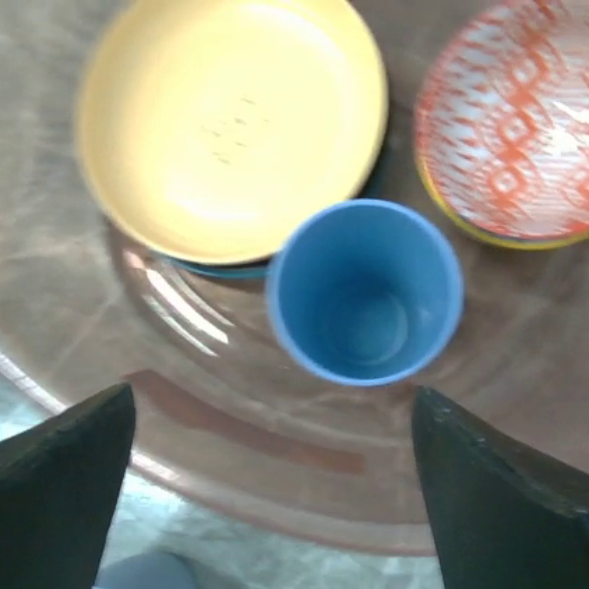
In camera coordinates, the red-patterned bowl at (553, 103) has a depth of 29.9 cm.
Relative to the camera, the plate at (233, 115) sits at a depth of 36.7 cm.
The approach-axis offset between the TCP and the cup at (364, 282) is 18.5 cm.
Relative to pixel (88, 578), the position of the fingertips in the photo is higher.
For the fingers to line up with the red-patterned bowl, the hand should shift 14.8 cm to the right.
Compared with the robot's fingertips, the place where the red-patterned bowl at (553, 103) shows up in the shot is higher.
